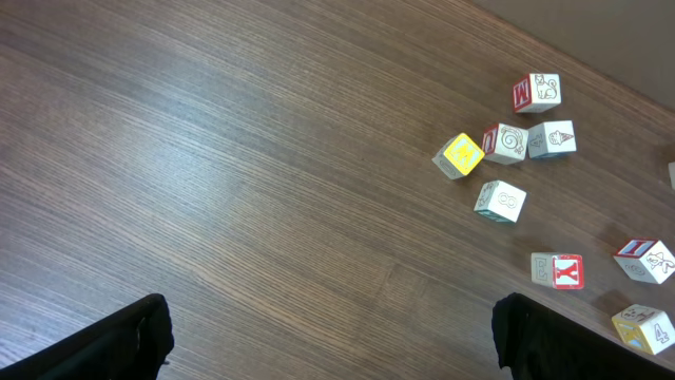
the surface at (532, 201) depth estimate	34.6 cm.
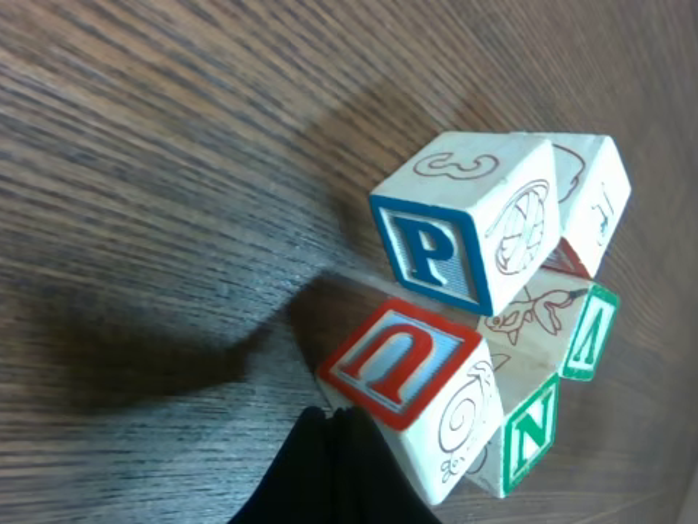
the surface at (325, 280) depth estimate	10.9 cm.
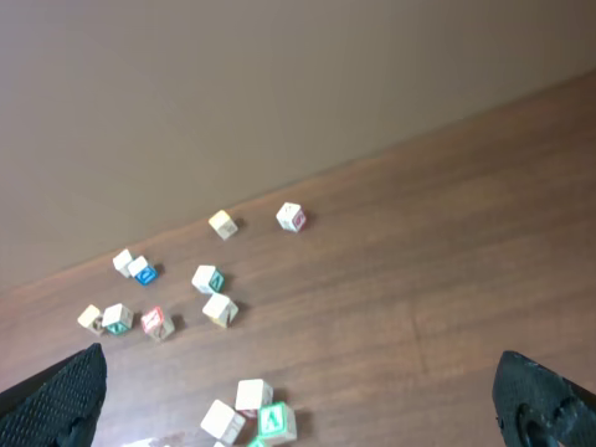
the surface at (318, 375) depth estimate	45.0 cm.
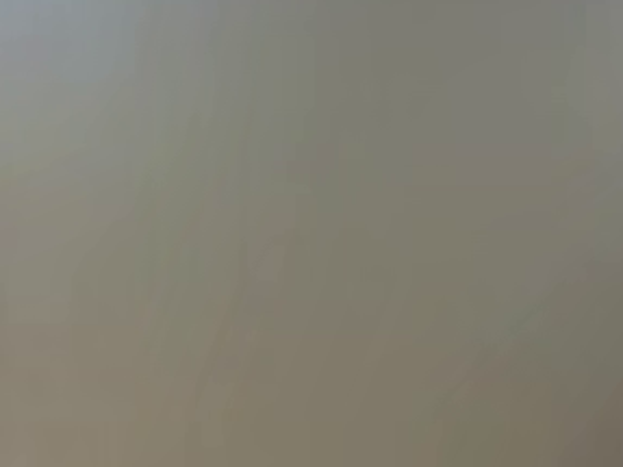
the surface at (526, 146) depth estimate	58.9 cm.
